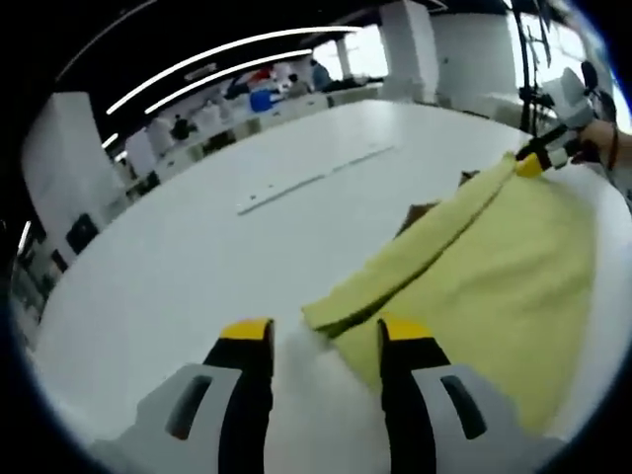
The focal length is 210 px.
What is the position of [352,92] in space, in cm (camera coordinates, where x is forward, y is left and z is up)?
(232.6, -37.4, 185.8)

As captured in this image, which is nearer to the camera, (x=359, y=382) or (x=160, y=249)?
(x=359, y=382)

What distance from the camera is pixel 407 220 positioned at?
179 millimetres

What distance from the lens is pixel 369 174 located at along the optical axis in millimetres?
271

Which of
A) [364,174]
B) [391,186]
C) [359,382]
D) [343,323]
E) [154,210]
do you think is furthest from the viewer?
[154,210]

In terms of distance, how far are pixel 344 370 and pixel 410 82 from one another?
9.047 ft

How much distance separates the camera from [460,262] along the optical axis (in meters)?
0.128

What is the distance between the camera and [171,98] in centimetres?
376.9

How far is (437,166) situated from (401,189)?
0.086 m

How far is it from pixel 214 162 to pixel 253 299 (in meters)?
0.561

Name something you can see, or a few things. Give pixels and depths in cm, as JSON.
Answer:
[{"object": "yellow garment", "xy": [475, 267], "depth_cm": 12.0}]

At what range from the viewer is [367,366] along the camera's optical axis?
3.79 inches

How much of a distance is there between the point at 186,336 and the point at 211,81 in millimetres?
6585

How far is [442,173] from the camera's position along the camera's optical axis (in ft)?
0.780

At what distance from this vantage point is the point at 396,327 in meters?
0.092

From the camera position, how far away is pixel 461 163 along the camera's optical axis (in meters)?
0.251

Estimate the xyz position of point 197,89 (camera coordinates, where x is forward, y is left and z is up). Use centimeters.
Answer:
(405.8, 352.3, 400.1)

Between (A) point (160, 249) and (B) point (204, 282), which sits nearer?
(B) point (204, 282)
